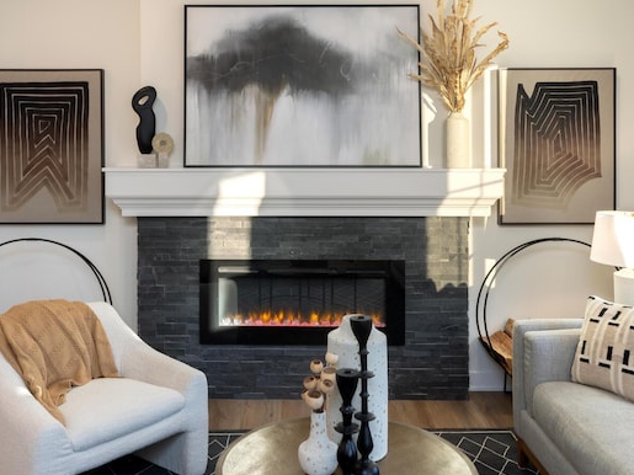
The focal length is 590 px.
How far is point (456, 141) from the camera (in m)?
3.451
